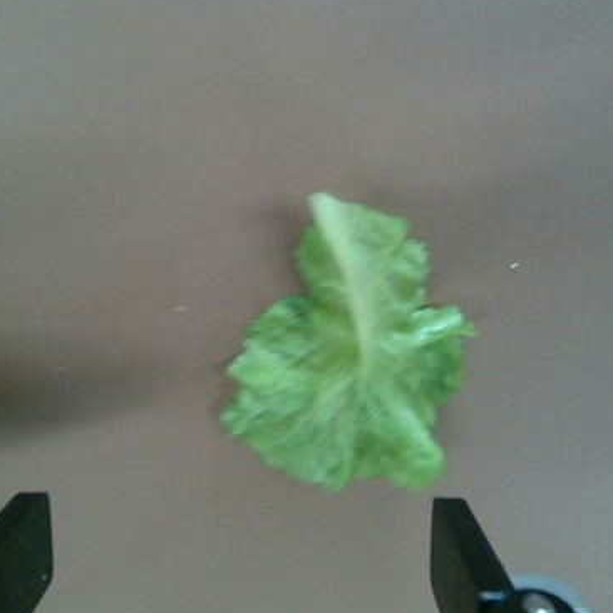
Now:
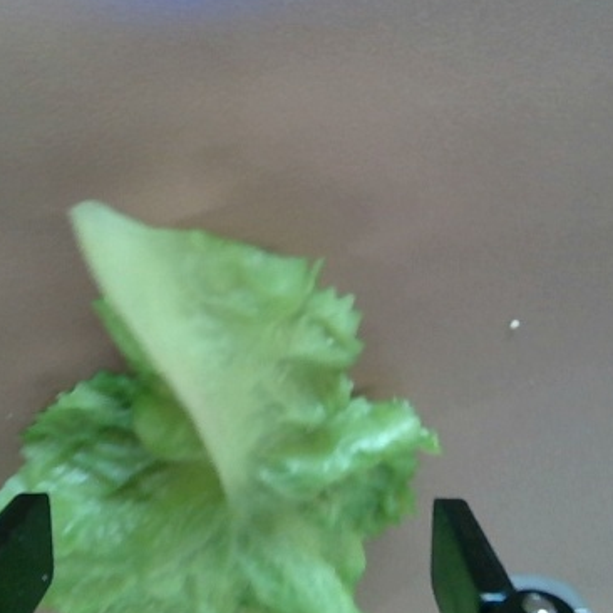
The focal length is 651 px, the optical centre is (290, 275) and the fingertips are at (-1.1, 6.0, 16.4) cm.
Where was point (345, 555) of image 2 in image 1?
[424, 411]
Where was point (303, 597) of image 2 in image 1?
[399, 425]
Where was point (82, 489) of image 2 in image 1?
[277, 362]
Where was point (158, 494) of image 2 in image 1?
[319, 363]
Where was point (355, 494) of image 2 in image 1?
[427, 375]
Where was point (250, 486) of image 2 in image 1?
[373, 347]
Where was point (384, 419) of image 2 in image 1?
[443, 316]
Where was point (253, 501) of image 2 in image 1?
[374, 357]
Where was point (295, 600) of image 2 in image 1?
[394, 427]
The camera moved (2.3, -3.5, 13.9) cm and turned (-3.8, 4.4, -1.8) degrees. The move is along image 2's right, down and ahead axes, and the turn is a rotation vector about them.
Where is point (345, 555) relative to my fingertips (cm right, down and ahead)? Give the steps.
Match in image 1: (424, 411)
Lens distortion: small
Without the rotation = (424, 411) rotated by (3.8, -4.4, 1.8) degrees = (368, 368)
Shift in y = 368 - 555 = -187 px
Pixels from centre = 368 - 275 = 93 px
Depth = (focal length × move down - pixels from centre × move ahead) / shift = (651 × (-3.5) - 93 × 13.9) / (-187) = (-2278.5 - 1292.7) / (-187) = -3571.2 / (-187) = 19.1 cm
Right of the camera = (x - centre x) × depth / focal length = (345 - 290) × 19.1 / 651 = 1.6 cm
Down from the camera = (y - centre y) × depth / focal length = (555 - 275) × 19.1 / 651 = 8.2 cm
From the fingertips = (right, down, depth) - fingertips = (1.6, 8.2, 19.1) - (-1.1, 6.0, 16.4) = (2.7, 2.2, 2.7) cm
If I closed now, would that point be between the fingertips? no
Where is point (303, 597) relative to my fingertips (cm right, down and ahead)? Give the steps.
Match in image 1: (399, 425)
Lens distortion: small
Without the rotation = (399, 425) rotated by (3.8, -4.4, 1.8) degrees = (343, 381)
Shift in y = 381 - 597 = -216 px
Pixels from centre = 381 - 275 = 106 px
Depth = (focal length × move down - pixels from centre × move ahead) / shift = (651 × (-3.5) - 106 × 13.9) / (-216) = (-2278.5 - 1473.4) / (-216) = -3751.9 / (-216) = 17.4 cm
Right of the camera = (x - centre x) × depth / focal length = (303 - 290) × 17.4 / 651 = 0.3 cm
Down from the camera = (y - centre y) × depth / focal length = (597 - 275) × 17.4 / 651 = 8.6 cm
From the fingertips = (right, down, depth) - fingertips = (0.3, 8.6, 17.4) - (-1.1, 6.0, 16.4) = (1.4, 2.6, 1.0) cm
If I closed now, would that point be between the fingertips? no
